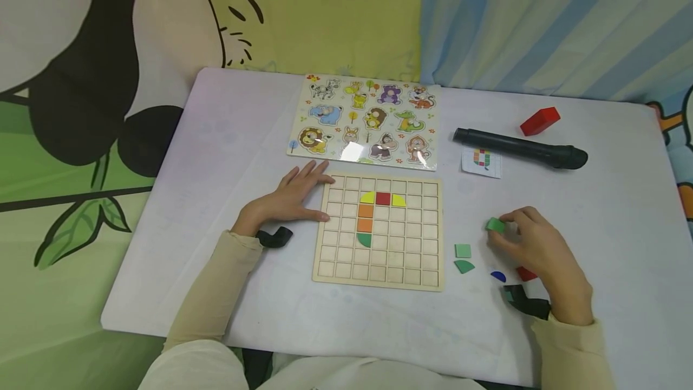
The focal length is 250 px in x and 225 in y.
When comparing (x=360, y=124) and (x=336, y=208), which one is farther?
(x=360, y=124)

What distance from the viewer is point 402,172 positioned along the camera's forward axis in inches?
19.16

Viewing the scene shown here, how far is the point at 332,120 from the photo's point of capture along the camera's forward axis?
0.523 metres

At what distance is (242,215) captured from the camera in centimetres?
39.5

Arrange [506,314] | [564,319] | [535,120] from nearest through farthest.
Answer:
[564,319] → [506,314] → [535,120]

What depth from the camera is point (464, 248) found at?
1.445 ft

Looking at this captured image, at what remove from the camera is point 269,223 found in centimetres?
44.1

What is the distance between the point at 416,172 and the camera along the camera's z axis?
0.487 m

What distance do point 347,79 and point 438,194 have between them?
337 millimetres

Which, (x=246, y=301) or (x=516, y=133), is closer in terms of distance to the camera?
(x=246, y=301)

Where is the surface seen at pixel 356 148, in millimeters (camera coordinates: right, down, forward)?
(15, -102, 502)

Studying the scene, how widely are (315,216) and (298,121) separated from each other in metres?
0.230

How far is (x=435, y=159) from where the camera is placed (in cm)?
49.6

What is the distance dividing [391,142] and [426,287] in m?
0.303

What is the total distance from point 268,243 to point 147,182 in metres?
0.281

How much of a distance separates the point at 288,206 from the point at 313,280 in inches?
5.70

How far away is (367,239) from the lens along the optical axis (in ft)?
1.469

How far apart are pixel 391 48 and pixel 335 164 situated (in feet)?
0.864

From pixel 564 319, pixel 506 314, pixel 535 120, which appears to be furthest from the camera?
pixel 535 120

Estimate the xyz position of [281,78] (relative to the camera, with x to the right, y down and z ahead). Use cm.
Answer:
(-14.8, -28.7, 55.7)

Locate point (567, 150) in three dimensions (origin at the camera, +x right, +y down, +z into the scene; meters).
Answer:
(0.393, -0.091, 0.457)

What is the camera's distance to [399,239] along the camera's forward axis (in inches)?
17.60
